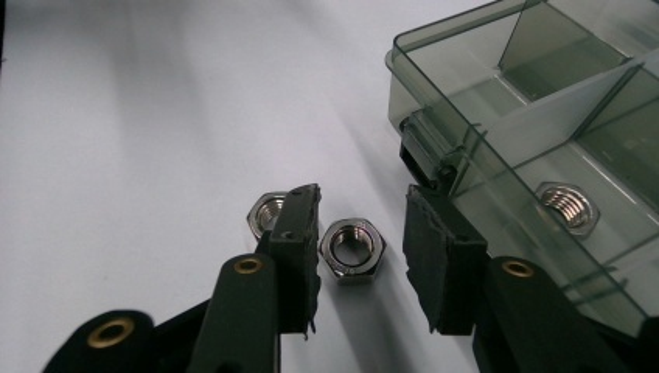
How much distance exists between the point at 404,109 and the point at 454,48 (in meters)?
0.04

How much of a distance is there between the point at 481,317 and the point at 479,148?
2.03 inches

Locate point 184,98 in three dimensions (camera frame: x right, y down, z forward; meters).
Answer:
(-0.077, -0.046, 0.178)

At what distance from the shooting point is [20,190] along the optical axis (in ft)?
0.51

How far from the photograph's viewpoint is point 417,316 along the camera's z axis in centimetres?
11.4

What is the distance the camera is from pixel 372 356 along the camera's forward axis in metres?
0.11

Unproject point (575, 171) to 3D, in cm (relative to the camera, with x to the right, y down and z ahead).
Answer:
(10.1, -0.6, 13.7)

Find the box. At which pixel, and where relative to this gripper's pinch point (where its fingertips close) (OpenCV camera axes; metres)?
(468, 101), offset (0.058, -0.047, 0.048)

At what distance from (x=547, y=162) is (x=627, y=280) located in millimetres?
50

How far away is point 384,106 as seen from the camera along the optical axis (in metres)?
0.16

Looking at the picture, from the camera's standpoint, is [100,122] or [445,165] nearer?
[445,165]

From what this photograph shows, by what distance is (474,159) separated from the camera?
0.331 ft

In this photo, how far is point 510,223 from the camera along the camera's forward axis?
0.10 m

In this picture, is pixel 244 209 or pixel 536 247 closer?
pixel 536 247

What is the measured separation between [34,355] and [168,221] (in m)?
0.06

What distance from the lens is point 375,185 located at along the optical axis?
14.1 centimetres

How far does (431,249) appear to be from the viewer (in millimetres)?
74
